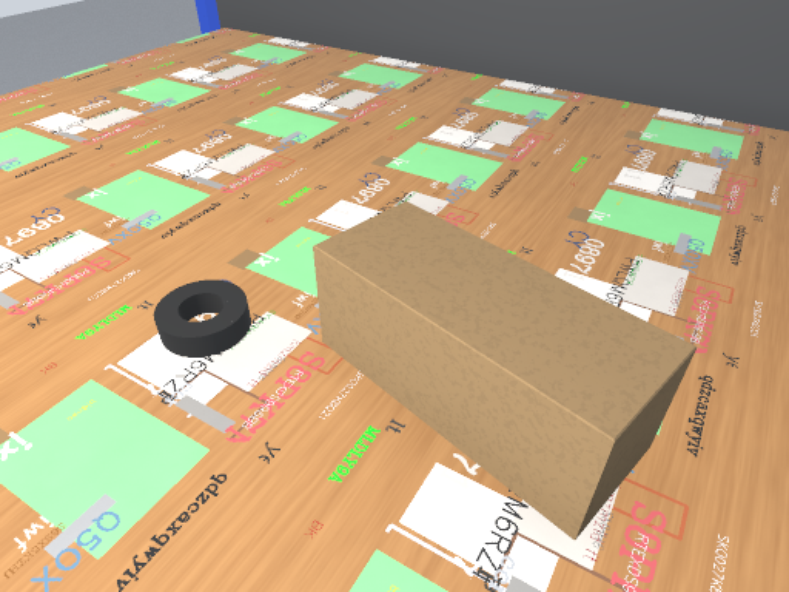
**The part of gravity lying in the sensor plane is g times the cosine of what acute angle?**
39°.

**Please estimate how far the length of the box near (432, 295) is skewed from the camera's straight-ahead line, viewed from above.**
45°.

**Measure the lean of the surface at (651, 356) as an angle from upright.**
90°.

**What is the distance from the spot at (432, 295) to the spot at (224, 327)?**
15.8 centimeters.

